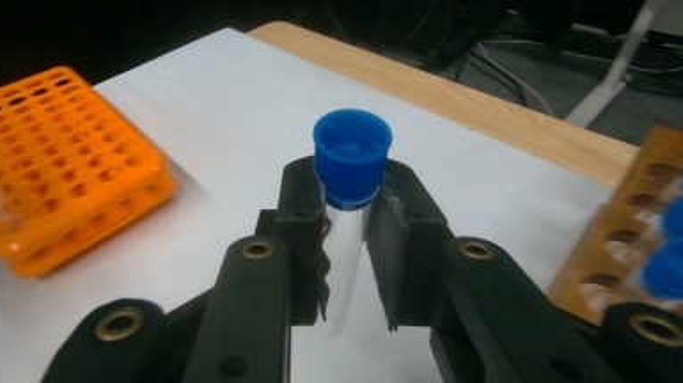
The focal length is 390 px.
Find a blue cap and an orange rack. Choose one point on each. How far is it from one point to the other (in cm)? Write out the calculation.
Blue cap: pixel (352, 135), depth ≈ 7.5 cm
Orange rack: pixel (78, 169), depth ≈ 29.6 cm
Offset across the image ≈ 18.4 cm
Depth offset = 29.6 - 7.5 = 22.1 cm
Straight-line distance = √(offset across the image² + depth offset²) = √(18.4² + 22.1²) = 28.8 cm
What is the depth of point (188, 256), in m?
0.288
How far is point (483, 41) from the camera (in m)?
1.810
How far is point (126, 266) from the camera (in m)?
0.285
